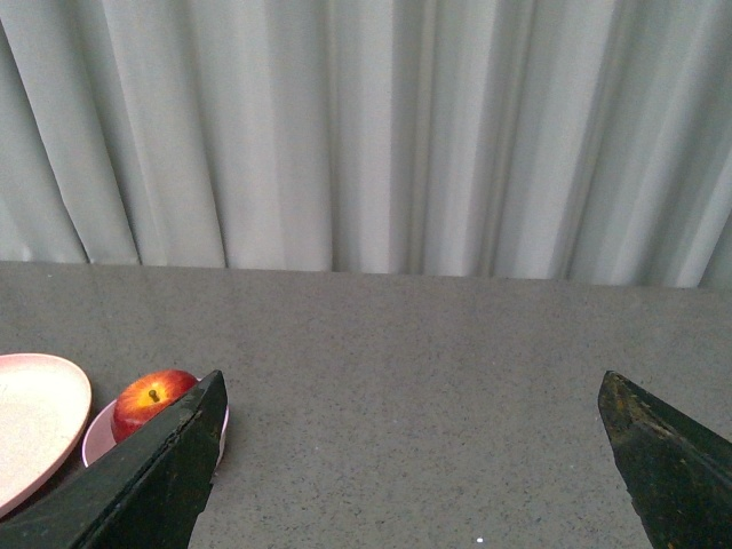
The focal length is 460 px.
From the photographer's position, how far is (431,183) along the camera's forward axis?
0.702m

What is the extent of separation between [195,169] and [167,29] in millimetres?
181

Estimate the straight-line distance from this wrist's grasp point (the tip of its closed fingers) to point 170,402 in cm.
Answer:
32.3

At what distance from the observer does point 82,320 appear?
62.7cm

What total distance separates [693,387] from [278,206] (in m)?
0.585

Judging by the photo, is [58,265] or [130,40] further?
[58,265]

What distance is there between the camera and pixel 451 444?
0.446 metres

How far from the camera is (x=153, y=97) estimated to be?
59.7 centimetres

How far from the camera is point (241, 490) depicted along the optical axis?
402mm

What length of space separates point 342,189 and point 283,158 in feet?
0.342

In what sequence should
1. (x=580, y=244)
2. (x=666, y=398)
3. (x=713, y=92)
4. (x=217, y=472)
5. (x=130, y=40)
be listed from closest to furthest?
1. (x=217, y=472)
2. (x=666, y=398)
3. (x=130, y=40)
4. (x=713, y=92)
5. (x=580, y=244)

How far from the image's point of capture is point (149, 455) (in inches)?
2.83

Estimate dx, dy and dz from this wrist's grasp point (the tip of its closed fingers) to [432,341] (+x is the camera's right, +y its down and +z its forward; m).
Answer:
(0.077, 0.057, 0.487)

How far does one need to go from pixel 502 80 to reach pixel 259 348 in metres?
0.478

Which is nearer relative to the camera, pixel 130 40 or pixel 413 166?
pixel 130 40

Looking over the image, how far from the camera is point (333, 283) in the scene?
2.351ft

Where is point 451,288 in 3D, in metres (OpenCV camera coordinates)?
(0.131, 0.014, 0.705)

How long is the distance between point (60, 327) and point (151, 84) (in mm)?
350

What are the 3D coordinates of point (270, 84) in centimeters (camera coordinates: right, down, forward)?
(-12.5, -25.5, 59.1)

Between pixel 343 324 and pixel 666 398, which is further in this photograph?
pixel 343 324

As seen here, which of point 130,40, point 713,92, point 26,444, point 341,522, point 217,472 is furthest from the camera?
point 713,92

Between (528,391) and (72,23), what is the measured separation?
0.727 m

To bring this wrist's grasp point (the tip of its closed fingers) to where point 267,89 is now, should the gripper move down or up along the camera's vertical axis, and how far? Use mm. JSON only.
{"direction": "up", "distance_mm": 273}

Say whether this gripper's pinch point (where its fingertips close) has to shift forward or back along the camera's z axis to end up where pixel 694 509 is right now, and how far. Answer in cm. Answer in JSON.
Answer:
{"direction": "back", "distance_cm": 2.6}

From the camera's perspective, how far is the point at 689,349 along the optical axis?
57.5 cm

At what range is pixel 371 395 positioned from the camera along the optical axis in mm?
503

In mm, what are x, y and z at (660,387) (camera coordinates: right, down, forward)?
(336, 122, 515)
